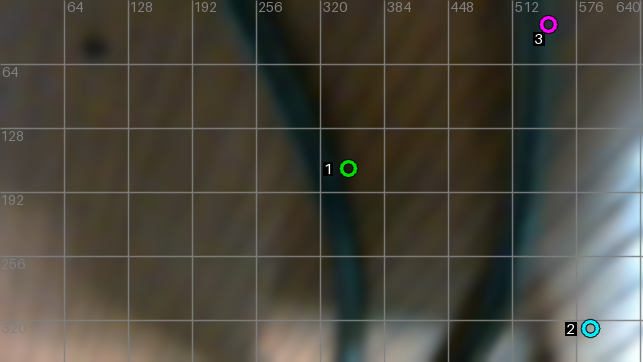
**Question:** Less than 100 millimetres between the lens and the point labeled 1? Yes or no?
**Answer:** Yes.

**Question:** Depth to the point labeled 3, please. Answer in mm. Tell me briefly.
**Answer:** Somewhere near 65 millimetres.

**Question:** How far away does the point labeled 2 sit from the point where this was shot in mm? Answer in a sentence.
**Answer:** The point labeled 2 sits about 81 millimetres away.

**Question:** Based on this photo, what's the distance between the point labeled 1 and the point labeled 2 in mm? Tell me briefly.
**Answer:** 42 millimetres

